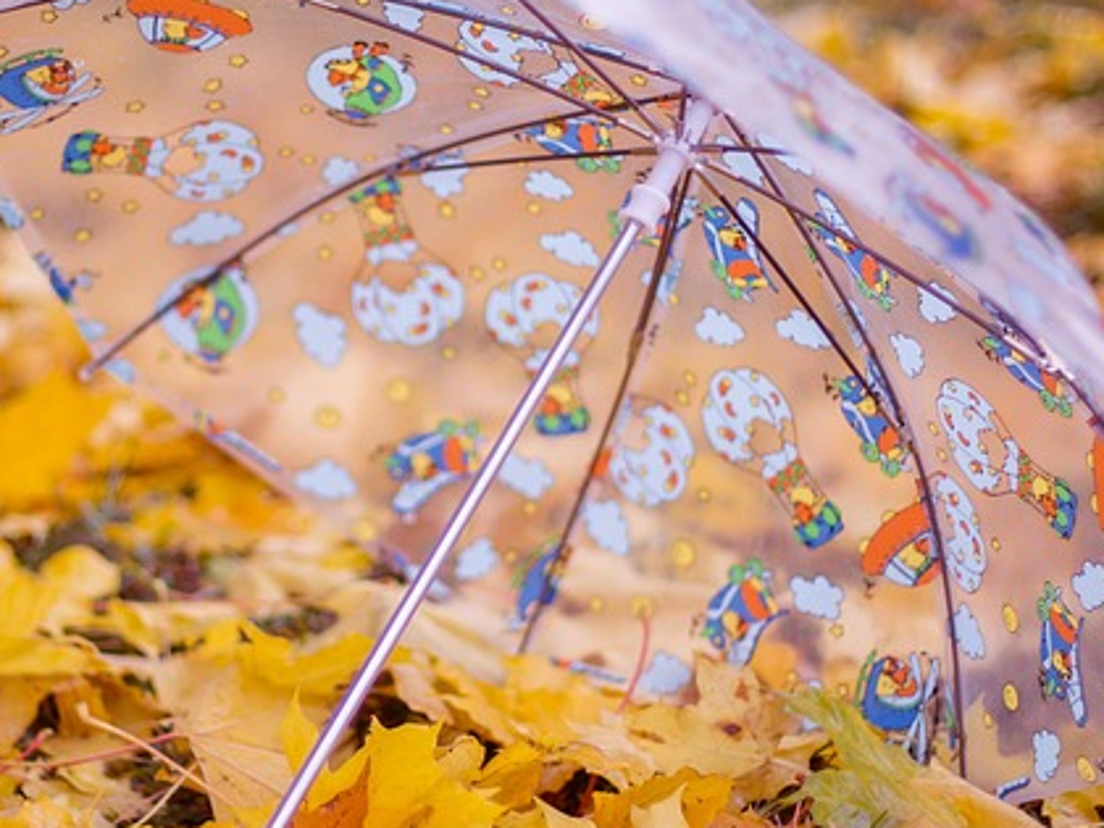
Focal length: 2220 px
In the actual world, the yellow maple leaf near (x=929, y=818) is how far from the umbrella rib near (x=895, y=406)?
Answer:
~194mm
What depth does the camera see the yellow maple leaf near (x=929, y=818) at?
Answer:
Roughly 1000mm.
Depth reading at the surface at (x=1002, y=558)?
Answer:
It's about 1053mm away.
Find the depth of the umbrella.
Answer:
The umbrella sits about 1055mm away.
what depth is the umbrella rib near (x=895, y=406) at
Answer:
1058mm from the camera.
Checking: how far is the surface at (x=487, y=371) from my camera right now?
Answer:
I'd estimate 1183mm.
Looking at this photo, what's the depth of the surface at (x=866, y=529)?
Answer:
Looks like 1100mm.
For this image, determine the depth of the surface at (x=1034, y=629).
Answer:
1041mm, roughly.
